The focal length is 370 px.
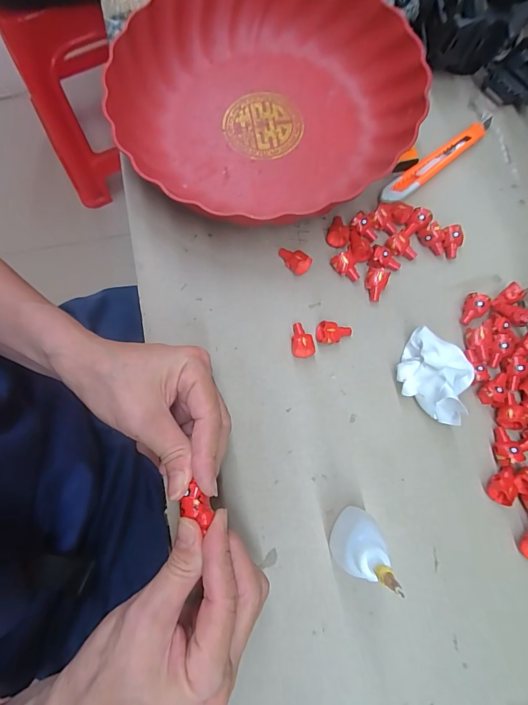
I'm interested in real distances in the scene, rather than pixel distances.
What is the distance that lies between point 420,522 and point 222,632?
0.496 feet

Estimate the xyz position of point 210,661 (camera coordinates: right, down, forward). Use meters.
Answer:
(-0.025, 0.145, 0.177)

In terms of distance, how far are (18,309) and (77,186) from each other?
97.4 centimetres

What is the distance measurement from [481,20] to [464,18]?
1.3 cm

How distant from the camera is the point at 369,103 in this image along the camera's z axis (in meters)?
0.329

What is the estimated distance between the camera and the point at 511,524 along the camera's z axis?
26.3 cm

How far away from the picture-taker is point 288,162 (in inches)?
12.58

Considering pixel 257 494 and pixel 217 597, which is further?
pixel 257 494

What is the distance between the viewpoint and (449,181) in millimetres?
325

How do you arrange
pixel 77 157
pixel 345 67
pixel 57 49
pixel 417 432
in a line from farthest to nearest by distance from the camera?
1. pixel 77 157
2. pixel 57 49
3. pixel 345 67
4. pixel 417 432

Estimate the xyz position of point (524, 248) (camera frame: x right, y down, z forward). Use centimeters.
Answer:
(21.6, -8.7, 31.4)

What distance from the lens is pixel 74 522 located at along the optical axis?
337 mm

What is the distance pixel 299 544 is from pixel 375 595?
58 mm

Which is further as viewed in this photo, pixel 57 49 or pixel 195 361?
pixel 57 49

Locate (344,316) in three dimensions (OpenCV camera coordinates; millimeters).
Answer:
(64, -29, 296)

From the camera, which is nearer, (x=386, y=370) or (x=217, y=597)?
(x=217, y=597)

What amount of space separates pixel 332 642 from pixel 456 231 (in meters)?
0.308

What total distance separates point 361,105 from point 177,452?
335 mm

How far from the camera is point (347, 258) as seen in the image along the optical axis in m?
0.290

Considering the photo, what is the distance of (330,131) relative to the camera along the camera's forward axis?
1.092 feet

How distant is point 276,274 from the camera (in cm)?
30.1

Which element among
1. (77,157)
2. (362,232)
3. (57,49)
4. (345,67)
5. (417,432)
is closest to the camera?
(417,432)

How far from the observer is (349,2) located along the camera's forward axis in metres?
0.311
